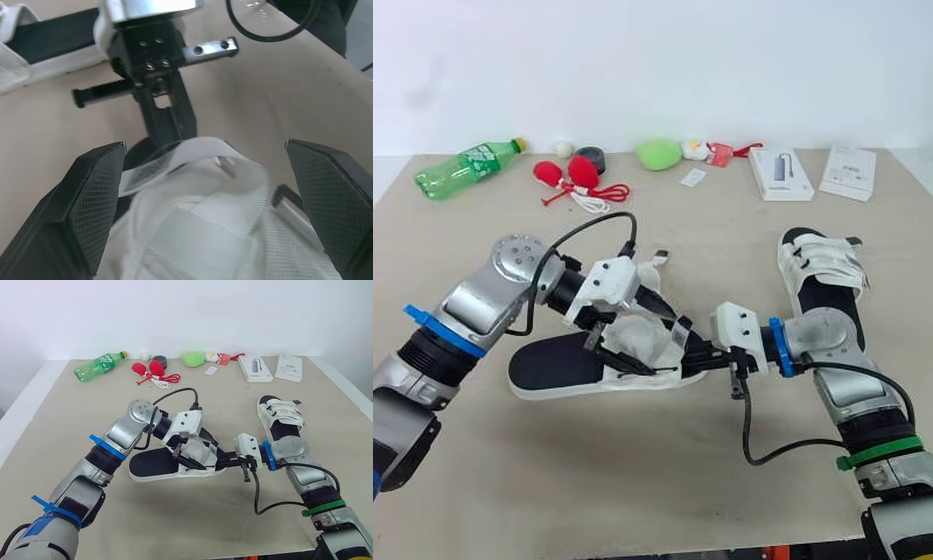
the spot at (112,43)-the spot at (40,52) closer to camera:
The spot at (112,43)
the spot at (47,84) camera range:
12.5 inches
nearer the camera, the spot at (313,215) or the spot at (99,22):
The spot at (313,215)
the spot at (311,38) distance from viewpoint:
11.1 inches
